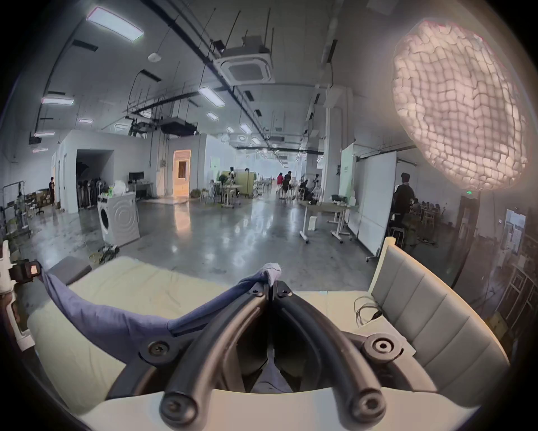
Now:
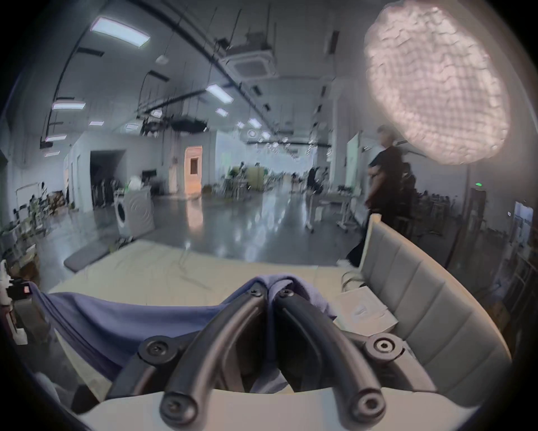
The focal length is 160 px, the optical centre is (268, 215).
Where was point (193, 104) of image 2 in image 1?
[184, 106]
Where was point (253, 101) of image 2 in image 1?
[245, 106]
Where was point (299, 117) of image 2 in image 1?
[292, 123]
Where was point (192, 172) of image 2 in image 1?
[180, 175]
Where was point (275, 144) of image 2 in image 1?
[264, 149]
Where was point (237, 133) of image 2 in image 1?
[226, 138]
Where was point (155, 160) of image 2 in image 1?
[143, 161]
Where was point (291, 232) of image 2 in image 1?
[283, 241]
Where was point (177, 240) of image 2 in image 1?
[164, 249]
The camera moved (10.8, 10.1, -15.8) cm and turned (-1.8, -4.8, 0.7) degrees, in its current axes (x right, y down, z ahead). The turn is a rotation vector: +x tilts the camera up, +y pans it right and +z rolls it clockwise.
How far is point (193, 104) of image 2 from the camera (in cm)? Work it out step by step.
In image 1: (184, 106)
Lens distortion: too large to triangulate
Depth ~ 544.6 cm
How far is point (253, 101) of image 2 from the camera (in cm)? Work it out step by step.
In image 1: (245, 106)
Lens distortion: too large to triangulate
Depth ~ 523.7 cm
